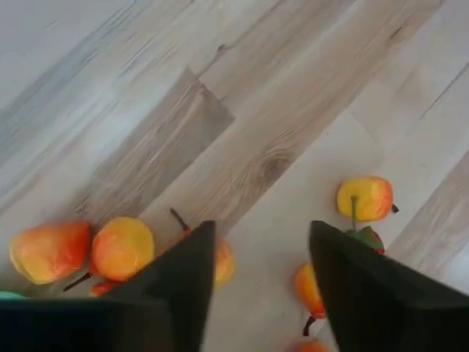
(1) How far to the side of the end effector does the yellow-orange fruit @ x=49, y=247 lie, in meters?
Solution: Roughly 0.098 meters left.
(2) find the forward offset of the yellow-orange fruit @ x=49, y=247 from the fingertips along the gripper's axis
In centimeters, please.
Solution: About 2.9 centimeters, forward only.
